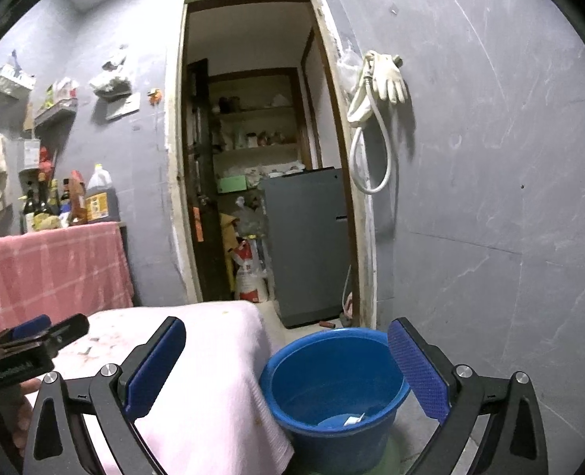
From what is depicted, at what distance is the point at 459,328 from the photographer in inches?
22.01

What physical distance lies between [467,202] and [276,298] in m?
1.145

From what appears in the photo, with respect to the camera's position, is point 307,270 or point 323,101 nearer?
point 307,270

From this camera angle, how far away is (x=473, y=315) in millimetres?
503

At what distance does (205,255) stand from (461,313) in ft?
5.193

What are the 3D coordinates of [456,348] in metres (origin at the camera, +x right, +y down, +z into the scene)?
(0.510, 0.333, 0.563)

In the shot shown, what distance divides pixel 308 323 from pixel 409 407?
0.823 m

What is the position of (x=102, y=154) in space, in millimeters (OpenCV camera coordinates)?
(-791, -364, 743)

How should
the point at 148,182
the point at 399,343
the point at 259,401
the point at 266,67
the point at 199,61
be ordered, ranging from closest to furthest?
1. the point at 399,343
2. the point at 259,401
3. the point at 148,182
4. the point at 199,61
5. the point at 266,67

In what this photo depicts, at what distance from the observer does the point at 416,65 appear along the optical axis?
0.549m

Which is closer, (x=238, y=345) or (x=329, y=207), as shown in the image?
(x=238, y=345)

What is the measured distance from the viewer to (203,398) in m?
0.222

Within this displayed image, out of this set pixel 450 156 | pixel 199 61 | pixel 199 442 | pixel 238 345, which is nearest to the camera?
pixel 199 442

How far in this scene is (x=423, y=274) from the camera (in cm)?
75.4

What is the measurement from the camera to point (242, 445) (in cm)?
18.7

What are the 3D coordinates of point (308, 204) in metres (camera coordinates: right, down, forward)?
(0.084, -0.174, 1.275)

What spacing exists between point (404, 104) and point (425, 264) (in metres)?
0.555

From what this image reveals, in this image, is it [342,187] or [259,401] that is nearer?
[259,401]

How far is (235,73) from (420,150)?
2.040m

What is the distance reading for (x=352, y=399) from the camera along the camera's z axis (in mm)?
494

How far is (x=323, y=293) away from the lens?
134.2 centimetres

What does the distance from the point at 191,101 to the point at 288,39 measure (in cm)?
96.0

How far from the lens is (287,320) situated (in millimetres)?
1330
